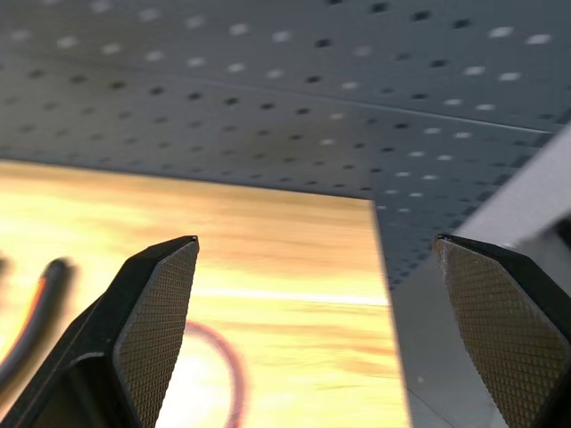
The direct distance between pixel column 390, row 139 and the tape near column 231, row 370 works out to twenty centimetres.
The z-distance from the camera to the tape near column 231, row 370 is twenty-two centimetres.
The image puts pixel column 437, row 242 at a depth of ten centimetres.
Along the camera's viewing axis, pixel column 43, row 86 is twenty-four centimetres out.
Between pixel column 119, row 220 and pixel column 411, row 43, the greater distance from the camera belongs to pixel column 119, row 220.
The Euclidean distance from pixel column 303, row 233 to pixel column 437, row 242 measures eighteen centimetres.
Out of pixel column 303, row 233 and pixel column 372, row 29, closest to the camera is pixel column 372, row 29.
